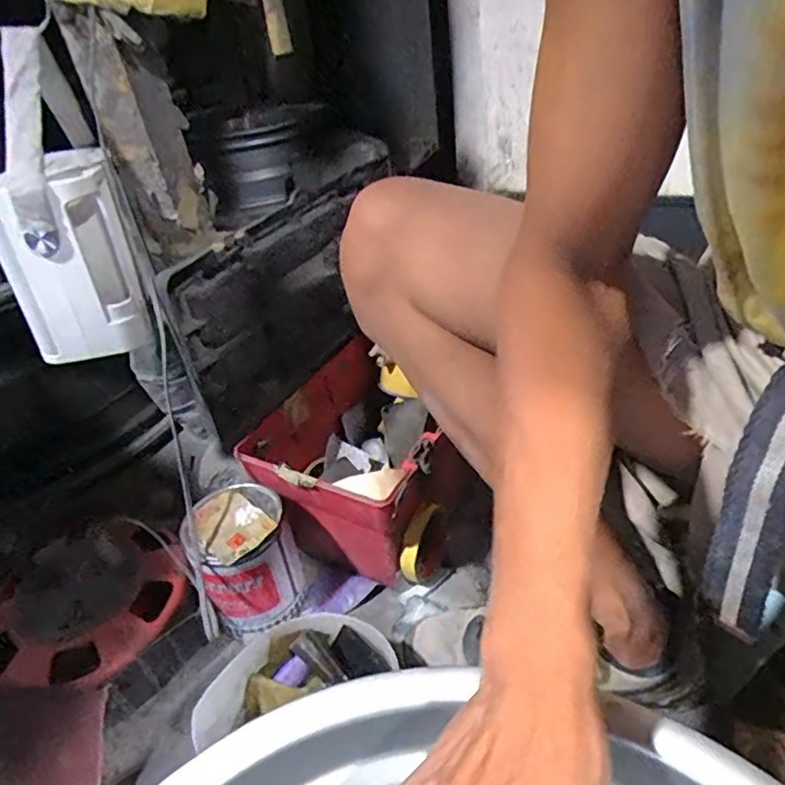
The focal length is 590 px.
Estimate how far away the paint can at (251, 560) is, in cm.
61.5
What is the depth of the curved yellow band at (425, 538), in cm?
65.5
